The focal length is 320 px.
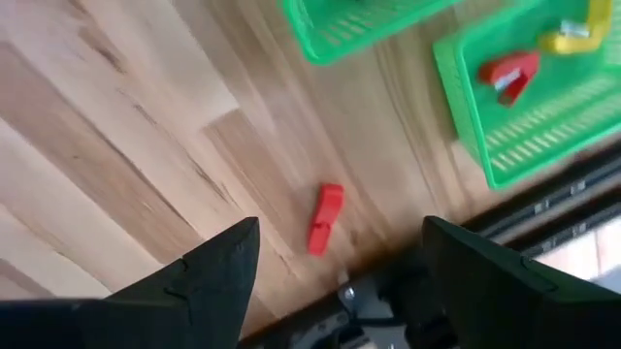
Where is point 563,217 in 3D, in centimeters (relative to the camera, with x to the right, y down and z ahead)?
(26.4, 4.6, 33.4)

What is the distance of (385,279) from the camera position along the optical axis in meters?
0.289

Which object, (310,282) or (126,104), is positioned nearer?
(126,104)

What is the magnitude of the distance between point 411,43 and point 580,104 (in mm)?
147

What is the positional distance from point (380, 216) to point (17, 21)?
292mm

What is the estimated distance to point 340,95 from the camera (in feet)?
0.779

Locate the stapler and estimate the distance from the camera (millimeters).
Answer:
[325,218], 276 millimeters

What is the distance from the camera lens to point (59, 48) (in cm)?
19.1

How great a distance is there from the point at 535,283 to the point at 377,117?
201 millimetres

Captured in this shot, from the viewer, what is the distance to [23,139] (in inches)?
8.25

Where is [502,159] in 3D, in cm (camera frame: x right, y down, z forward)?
(14.2, -1.2, 24.0)

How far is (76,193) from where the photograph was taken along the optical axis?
233 millimetres

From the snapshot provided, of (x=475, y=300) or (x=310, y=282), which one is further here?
(x=310, y=282)

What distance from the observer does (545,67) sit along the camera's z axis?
0.824 ft

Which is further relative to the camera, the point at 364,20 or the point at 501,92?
the point at 501,92

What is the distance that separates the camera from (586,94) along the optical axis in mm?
251

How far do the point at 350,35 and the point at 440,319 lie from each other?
215 mm

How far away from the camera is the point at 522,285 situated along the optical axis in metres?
0.062
